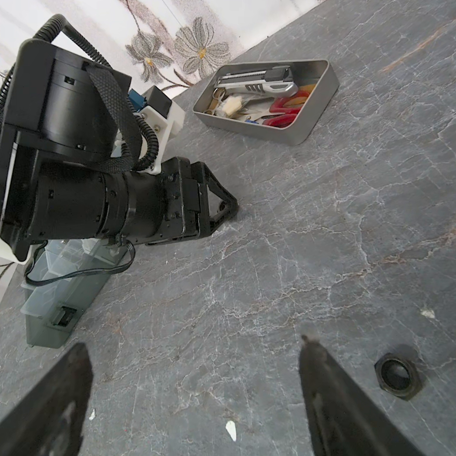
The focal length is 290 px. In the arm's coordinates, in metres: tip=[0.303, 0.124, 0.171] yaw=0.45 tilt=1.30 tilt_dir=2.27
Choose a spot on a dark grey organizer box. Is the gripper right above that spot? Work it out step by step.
Dark grey organizer box: pixel (291, 135)
Where the gripper would land: (360, 414)
Gap right in the picture ≈ 0.021 m (measured in the arm's xy plane; from this camera angle, the point appears left of the landing spot)
Gap up in the picture ≈ 0.222 m
Picture right, in the arm's axes = (cos(yaw), sin(yaw)) = (cos(0.45), sin(0.45)) = (0.900, 0.435)
Picture up, in the arm's axes = (-sin(yaw), cos(yaw)) = (-0.435, 0.900)
Move = gap right × picture right + gap up × picture up = 0.021 × (0.900, 0.435) + 0.222 × (-0.435, 0.900) = (-0.078, 0.209) m
Goal = tip + move = (0.303, 0.124) + (-0.078, 0.209) = (0.225, 0.333) m
Length of the move = √((-0.078)² + 0.209²) = 0.223 m
Lined up (within 0.02 m)? 0.223 ≥ 0.02, so no
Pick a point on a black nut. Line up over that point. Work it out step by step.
Black nut: pixel (398, 378)
Where the gripper would land: (360, 414)
Gap right in the picture ≈ 0.029 m
Gap up in the picture ≈ 0.014 m
Picture right, in the arm's axes = (cos(yaw), sin(yaw)) = (cos(0.45), sin(0.45)) = (0.900, 0.435)
Picture up, in the arm's axes = (-sin(yaw), cos(yaw)) = (-0.435, 0.900)
Move = gap right × picture right + gap up × picture up = 0.029 × (0.900, 0.435) + 0.014 × (-0.435, 0.900) = (0.020, 0.025) m
Goal = tip + move = (0.303, 0.124) + (0.020, 0.025) = (0.323, 0.149) m
Length of the move = √(0.020² + 0.025²) = 0.032 m
Lined up already (within 0.02 m)? 0.032 ≥ 0.02, so no
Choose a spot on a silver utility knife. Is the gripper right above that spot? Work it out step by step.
Silver utility knife: pixel (271, 83)
Where the gripper would land: (360, 414)
Gap right in the picture ≈ 0.020 m (measured in the arm's xy plane; from this camera angle, the point appears left of the landing spot)
Gap up in the picture ≈ 0.311 m
Picture right, in the arm's axes = (cos(yaw), sin(yaw)) = (cos(0.45), sin(0.45)) = (0.900, 0.435)
Picture up, in the arm's axes = (-sin(yaw), cos(yaw)) = (-0.435, 0.900)
Move = gap right × picture right + gap up × picture up = 0.020 × (0.900, 0.435) + 0.311 × (-0.435, 0.900) = (-0.117, 0.289) m
Goal = tip + move = (0.303, 0.124) + (-0.117, 0.289) = (0.186, 0.413) m
Length of the move = √((-0.117)² + 0.289²) = 0.312 m
Lined up (within 0.02 m)? 0.312 ≥ 0.02, so no
